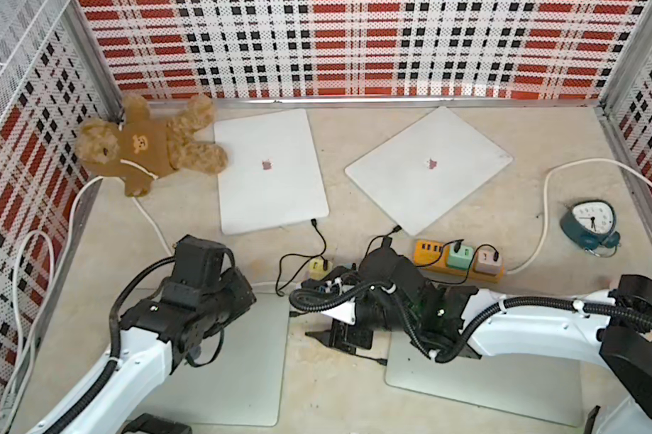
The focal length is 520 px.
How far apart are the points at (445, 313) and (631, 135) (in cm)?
80.3
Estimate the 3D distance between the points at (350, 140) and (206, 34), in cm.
39.5
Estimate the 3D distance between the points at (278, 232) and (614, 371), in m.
0.68
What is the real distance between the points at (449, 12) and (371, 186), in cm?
40.6
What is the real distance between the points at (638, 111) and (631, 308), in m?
0.81
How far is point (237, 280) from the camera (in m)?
0.78
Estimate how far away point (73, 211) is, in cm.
106.9
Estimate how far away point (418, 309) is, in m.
0.66
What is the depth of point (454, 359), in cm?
60.8
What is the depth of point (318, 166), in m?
1.11
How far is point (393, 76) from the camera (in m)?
1.26
